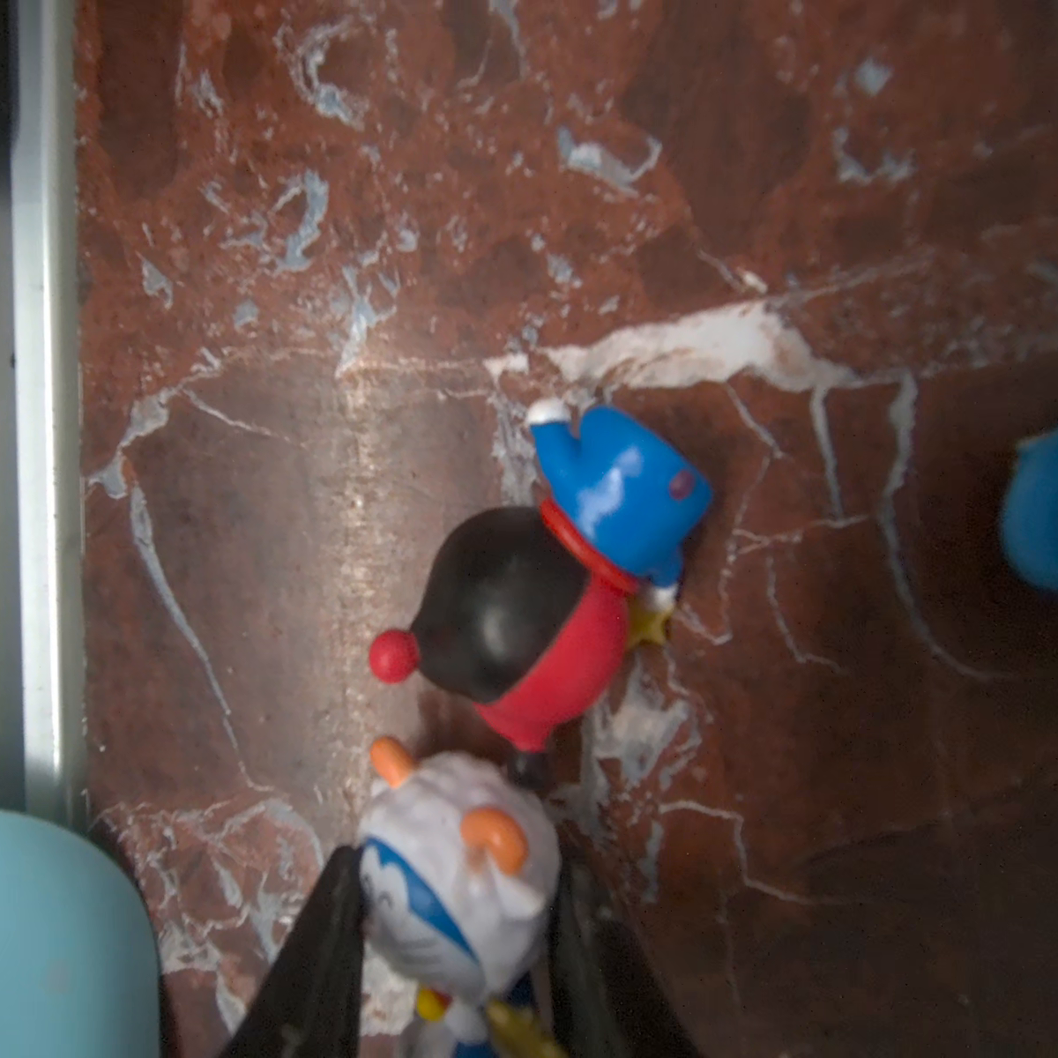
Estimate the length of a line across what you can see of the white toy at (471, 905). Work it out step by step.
Physical size ≈ 2.5 cm
Opposite edges: (362, 888), (548, 918)
Apparent size = √((548 - 362)² + (918 - 888)²) = 188 px
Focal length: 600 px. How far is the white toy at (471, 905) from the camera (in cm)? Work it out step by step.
Distance from the camera = focal length × physical size / apparent size = 600 × 2.5 / 188 = 8.0 cm
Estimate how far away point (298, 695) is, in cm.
11.1
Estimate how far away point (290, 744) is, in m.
0.112
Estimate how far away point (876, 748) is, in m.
0.091
